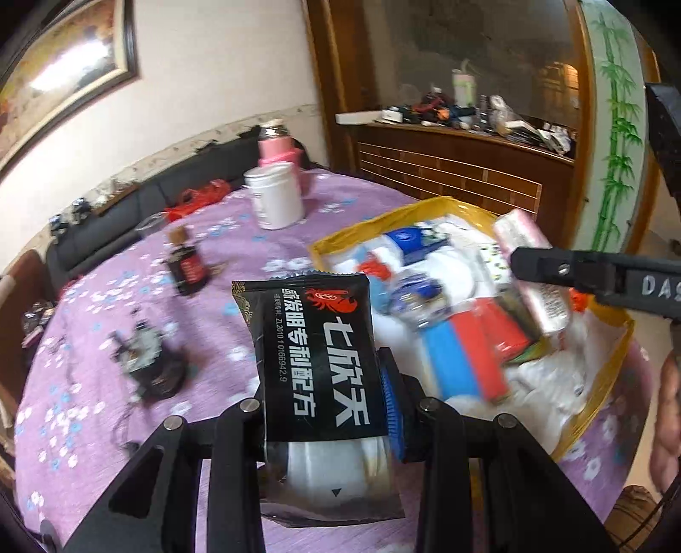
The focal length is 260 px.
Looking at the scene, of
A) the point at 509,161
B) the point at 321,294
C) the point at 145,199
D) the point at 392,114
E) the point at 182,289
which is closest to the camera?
the point at 321,294

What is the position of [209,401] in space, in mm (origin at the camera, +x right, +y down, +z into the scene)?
(-122, 108, 207)

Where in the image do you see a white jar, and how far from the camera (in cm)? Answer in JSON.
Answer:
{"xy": [277, 196], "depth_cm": 41.8}

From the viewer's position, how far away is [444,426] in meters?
0.067

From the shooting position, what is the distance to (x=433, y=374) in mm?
179

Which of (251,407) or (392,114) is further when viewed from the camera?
(392,114)

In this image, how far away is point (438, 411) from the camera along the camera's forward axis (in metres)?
0.075

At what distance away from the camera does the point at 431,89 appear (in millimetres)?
923

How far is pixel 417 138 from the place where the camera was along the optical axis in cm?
91.2

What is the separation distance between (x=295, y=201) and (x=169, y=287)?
0.266 m

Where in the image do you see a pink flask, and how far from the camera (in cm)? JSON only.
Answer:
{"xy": [280, 149], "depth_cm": 48.7}

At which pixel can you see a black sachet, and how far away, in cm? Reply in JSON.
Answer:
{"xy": [315, 353], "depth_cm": 9.3}

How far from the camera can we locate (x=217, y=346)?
10.16 inches

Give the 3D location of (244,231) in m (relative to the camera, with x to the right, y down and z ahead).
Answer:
(-0.182, -0.105, 0.470)

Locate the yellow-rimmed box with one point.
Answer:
[604,378]

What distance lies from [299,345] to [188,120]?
5.914 ft

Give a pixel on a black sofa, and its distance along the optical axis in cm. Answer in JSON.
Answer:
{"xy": [170, 187], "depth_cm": 116.4}

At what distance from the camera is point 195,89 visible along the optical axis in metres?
1.112

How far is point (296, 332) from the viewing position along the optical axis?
98 mm

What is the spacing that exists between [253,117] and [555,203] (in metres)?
1.748

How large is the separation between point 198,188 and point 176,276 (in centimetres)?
122.4

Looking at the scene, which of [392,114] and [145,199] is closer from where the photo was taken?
[392,114]

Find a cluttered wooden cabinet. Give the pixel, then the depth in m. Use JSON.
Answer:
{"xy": [468, 169], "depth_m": 0.797}
